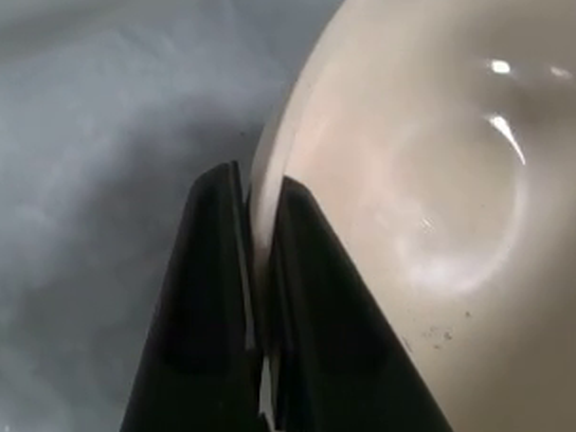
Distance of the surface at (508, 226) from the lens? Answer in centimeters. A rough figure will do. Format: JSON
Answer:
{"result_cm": 17}
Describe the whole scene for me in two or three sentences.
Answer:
A glossy cream bowl fills the right side of the view, with its rim between two black gripper fingers. The surface to the left is grey with a soft shadow across it. A few small dark specks and some bright reflections show on the inside of the bowl.
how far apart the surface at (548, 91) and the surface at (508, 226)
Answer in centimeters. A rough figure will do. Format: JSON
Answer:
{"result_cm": 3}
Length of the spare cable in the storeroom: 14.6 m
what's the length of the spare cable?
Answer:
The spare cable is 14.6 m long.
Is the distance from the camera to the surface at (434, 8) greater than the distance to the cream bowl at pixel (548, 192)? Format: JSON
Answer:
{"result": false}
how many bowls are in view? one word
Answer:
One
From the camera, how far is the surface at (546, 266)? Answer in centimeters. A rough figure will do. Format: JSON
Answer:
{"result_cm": 17}
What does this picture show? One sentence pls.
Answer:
It's a close-up of black gripper fingers on either side of the rim of a shiny cream bowl, next to a grey surface.
